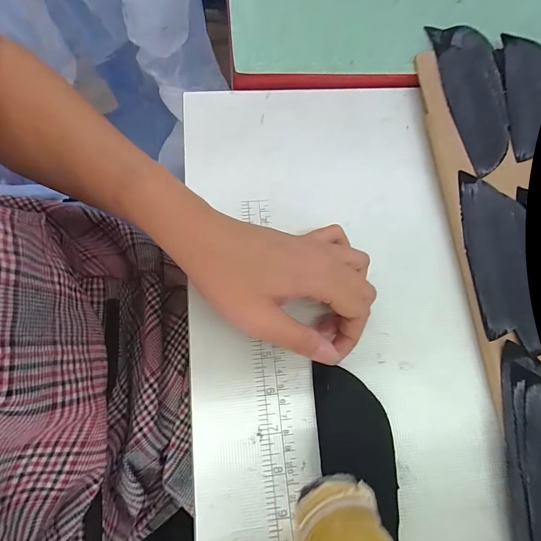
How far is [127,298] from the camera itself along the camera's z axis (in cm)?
31.5

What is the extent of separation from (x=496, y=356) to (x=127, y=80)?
0.867 m

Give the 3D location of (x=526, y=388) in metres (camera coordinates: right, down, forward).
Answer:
(0.184, 0.084, 0.230)

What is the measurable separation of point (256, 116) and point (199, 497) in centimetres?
30.1

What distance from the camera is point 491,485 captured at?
22.2 cm

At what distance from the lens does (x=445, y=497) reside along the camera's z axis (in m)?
0.217

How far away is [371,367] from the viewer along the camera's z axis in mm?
238

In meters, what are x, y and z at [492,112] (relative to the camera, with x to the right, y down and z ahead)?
(0.198, -0.141, 0.287)

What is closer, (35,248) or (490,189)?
(35,248)

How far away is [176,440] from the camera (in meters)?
0.282

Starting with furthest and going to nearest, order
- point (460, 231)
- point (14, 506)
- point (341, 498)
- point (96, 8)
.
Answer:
1. point (96, 8)
2. point (460, 231)
3. point (14, 506)
4. point (341, 498)

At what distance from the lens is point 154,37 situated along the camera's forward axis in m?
0.431

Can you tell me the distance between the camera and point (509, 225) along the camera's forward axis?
0.854ft

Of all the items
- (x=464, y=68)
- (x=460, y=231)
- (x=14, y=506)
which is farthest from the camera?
(x=464, y=68)

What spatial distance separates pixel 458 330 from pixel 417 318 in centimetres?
3.0

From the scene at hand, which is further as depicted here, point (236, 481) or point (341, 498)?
point (236, 481)

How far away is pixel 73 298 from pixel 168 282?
0.125 m

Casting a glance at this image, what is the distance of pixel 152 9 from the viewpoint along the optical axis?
42.7 centimetres

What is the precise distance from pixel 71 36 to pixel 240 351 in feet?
2.464

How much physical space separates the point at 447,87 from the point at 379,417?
290 mm

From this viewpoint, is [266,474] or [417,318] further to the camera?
[417,318]

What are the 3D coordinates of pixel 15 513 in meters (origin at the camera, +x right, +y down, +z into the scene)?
(-0.159, 0.151, 0.201)

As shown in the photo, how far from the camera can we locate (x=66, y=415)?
201 mm
